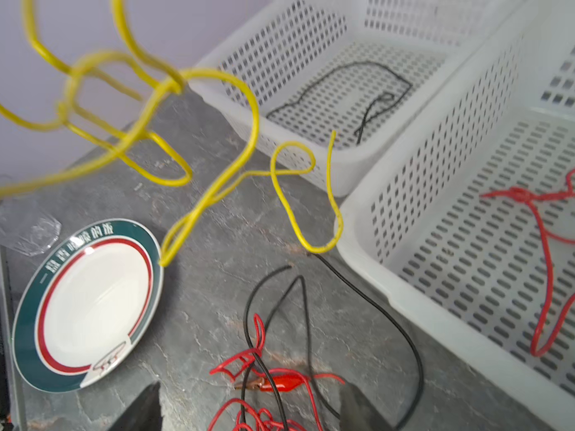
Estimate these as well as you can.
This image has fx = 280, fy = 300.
Q1. Please give the three-axis offset from the jaws to the white basket near (541, 106).
A1. Roughly 32.8 cm right, 7.1 cm up and 27.5 cm forward.

Q2. From the tips of the fingers, how far forward along the approach axis is the plate near (93, 290)?
A2. Still 23.5 cm.

Q3. What left-right shift would put the TCP in line with the plate near (93, 290)?
A3. 19.6 cm left.

